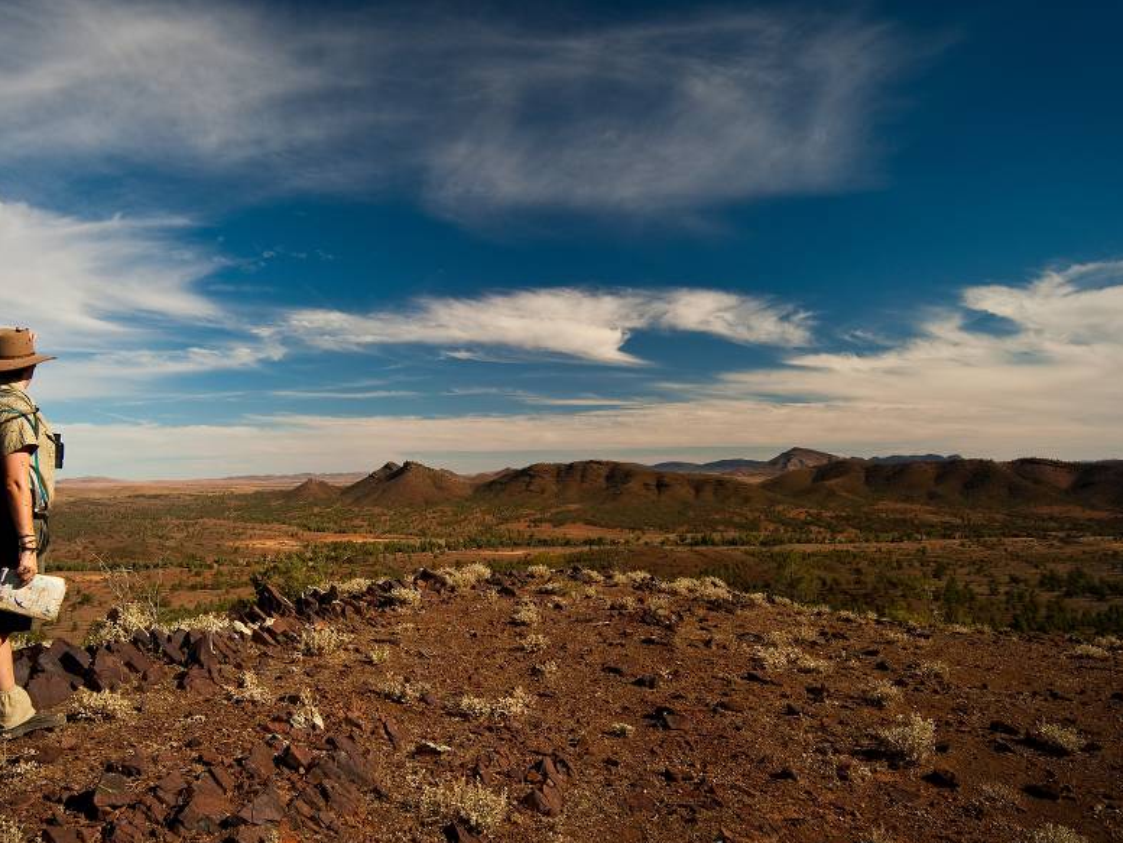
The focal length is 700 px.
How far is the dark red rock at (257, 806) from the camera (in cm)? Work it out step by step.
Opposite edges: (236, 814), (284, 814)
Physical size ≈ 30.4 cm
Size in the image = 284 − 236 = 48 px
Distance = focal length × physical size / size in the image = 700 × 30.4 / 48 = 443.3 cm
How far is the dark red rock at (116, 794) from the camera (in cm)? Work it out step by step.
Opposite edges: (91, 795), (136, 795)
Physical size ≈ 28.3 cm
Size in the image = 136 − 91 = 45 px
Distance = focal length × physical size / size in the image = 700 × 28.3 / 45 = 440.2 cm
